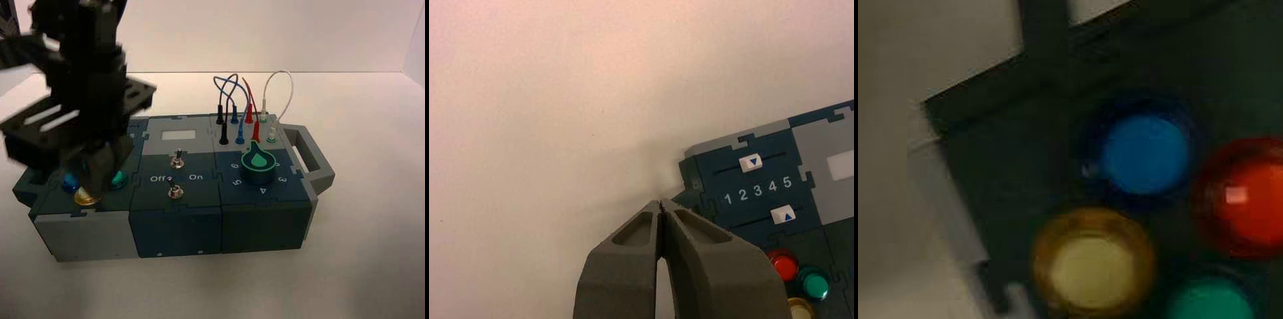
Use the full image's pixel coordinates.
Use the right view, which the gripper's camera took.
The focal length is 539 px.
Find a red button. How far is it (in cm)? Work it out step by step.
Pixel: (1268, 205)
Endpoints: (1237, 140), (1273, 256)
Apparent size = √((1273 - 1237)² + (256 - 140)²) = 121 px
True size ≈ 3.2 cm
Depth = focal length · true size / apparent size = 539 · 3.2 / 121 = 14.3 cm
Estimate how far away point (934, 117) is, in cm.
14.7
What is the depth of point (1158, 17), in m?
0.13
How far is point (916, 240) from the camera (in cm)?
24.8
